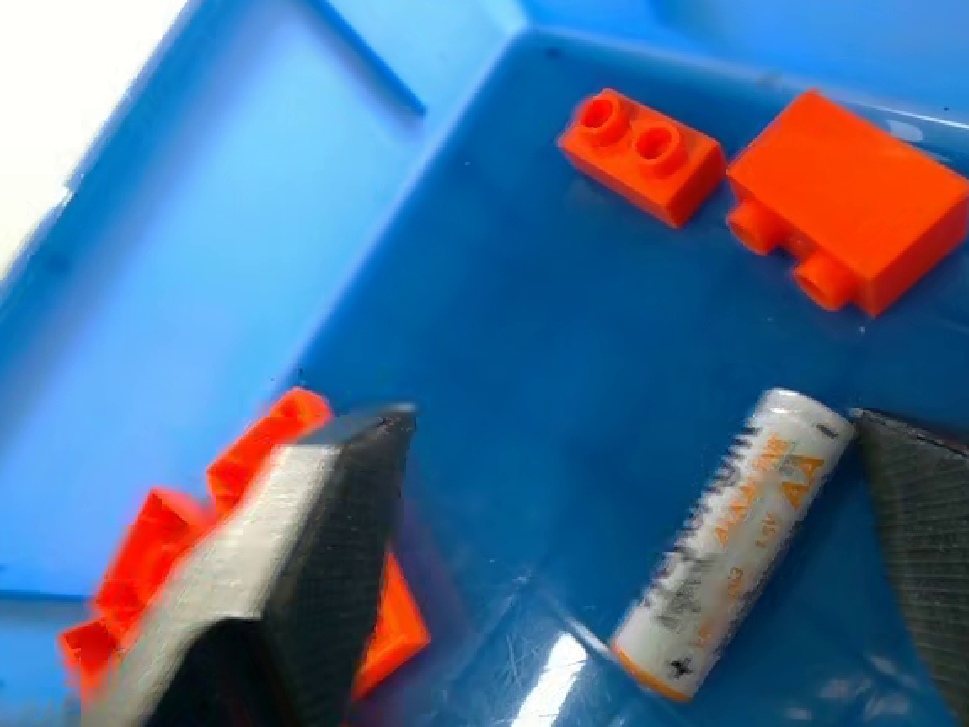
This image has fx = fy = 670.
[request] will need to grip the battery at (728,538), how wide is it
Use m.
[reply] 0.014 metres
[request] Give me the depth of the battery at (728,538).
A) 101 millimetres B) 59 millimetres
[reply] A
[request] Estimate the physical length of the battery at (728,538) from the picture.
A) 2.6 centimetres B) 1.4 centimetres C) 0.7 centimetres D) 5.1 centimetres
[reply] D
